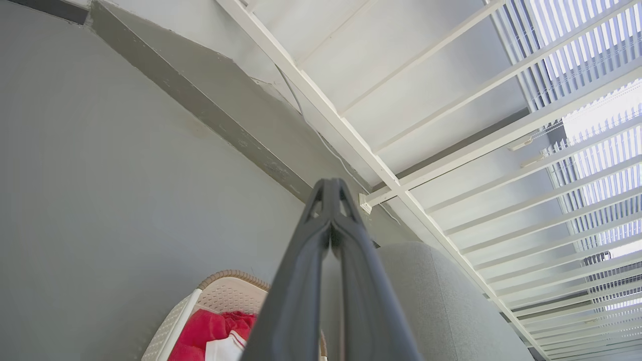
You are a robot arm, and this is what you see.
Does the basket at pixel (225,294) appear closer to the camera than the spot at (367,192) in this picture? yep
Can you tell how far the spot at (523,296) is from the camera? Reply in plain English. The camera sees the spot at (523,296) at a depth of 1352 millimeters.
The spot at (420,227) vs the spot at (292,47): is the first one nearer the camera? nope
